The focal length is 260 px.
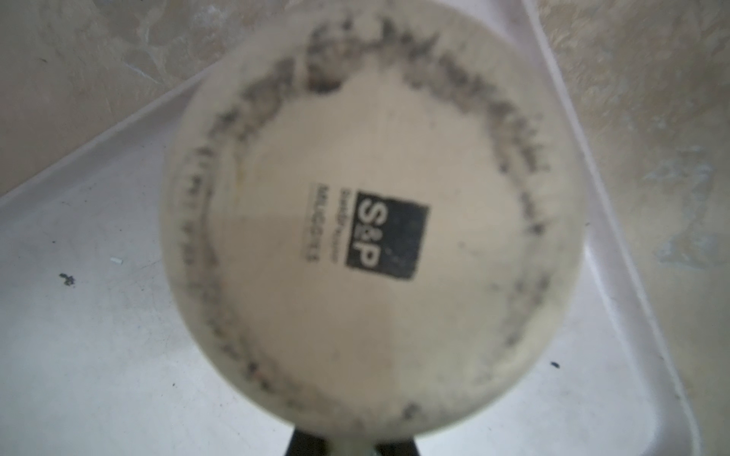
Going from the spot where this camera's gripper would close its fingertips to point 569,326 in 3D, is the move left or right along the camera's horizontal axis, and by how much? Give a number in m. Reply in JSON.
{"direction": "right", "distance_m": 0.111}

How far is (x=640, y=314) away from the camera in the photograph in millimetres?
118

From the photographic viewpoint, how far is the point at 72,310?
0.447ft

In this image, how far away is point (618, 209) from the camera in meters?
0.12

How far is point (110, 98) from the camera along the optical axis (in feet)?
0.42

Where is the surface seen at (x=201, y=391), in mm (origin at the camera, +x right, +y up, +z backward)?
(-80, -87, -138)

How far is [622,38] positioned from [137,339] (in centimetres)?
27.7

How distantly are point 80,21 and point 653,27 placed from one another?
0.27 metres

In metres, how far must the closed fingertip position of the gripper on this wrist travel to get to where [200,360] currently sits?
0.09

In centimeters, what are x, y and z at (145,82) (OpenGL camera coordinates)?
(-10.2, 6.4, -12.7)

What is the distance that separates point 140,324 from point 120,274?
2.7 centimetres

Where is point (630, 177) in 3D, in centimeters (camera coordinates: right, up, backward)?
(13.5, 1.9, -12.2)

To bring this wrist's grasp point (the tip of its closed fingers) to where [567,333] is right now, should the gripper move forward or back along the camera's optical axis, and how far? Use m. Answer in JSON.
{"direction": "forward", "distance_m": 0.033}

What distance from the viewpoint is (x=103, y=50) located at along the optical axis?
0.13m

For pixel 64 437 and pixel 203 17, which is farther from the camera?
pixel 64 437

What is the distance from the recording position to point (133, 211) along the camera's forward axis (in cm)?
13.0

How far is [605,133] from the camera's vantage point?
0.397 feet

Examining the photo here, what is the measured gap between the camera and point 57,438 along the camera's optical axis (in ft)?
0.47

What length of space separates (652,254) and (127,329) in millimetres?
271

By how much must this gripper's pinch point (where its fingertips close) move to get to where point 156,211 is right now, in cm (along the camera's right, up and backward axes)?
(-9.7, 5.5, -3.6)

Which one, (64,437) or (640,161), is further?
(64,437)

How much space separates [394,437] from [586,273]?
0.410 feet

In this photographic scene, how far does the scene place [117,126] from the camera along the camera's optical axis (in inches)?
5.10

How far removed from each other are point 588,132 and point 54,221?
0.27 meters
